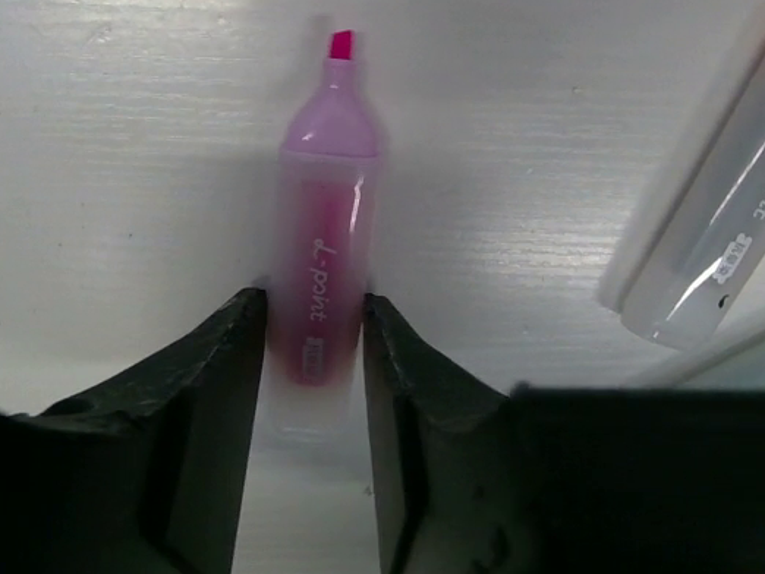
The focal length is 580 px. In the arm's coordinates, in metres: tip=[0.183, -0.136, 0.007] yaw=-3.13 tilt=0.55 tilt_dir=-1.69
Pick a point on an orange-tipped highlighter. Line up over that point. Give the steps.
Orange-tipped highlighter: at (723, 220)
Going straight down, the gripper lands at: (310, 303)
Gap right in the image ≈ 0.097 m
Gap up in the image ≈ 0.025 m
Image right, in the arm's axes = (cos(yaw), sin(yaw)) = (cos(-3.13), sin(-3.13)) = (-1.000, -0.012)
Image up, in the arm's axes = (-sin(yaw), cos(yaw)) = (0.012, -1.000)
Move = gap right × image right + gap up × image up = 0.097 × (-1.000, -0.012) + 0.025 × (0.012, -1.000) = (-0.097, -0.026) m
New position = tip + move = (0.183, -0.136) + (-0.097, -0.026) = (0.086, -0.162) m
Length of the move = √((-0.097)² + (-0.026)²) = 0.100 m
Lined up before the move (within 0.02 m)? 0.100 ≥ 0.02, so no
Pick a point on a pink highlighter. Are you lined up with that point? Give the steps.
Pink highlighter: at (323, 236)
Going straight down, the gripper lands at: (310, 303)
Gap right in the image ≈ 0.003 m
Gap up in the image ≈ 0.021 m
Image right, in the arm's axes = (cos(yaw), sin(yaw)) = (cos(-3.13), sin(-3.13)) = (-1.000, -0.012)
Image up, in the arm's axes = (-sin(yaw), cos(yaw)) = (0.012, -1.000)
Move = gap right × image right + gap up × image up = 0.003 × (-1.000, -0.012) + 0.021 × (0.012, -1.000) = (-0.003, -0.021) m
New position = tip + move = (0.183, -0.136) + (-0.003, -0.021) = (0.180, -0.157) m
Length of the move = √((-0.003)² + (-0.021)²) = 0.021 m
Lined up (within 0.02 m)? 0.021 ≥ 0.02, so no
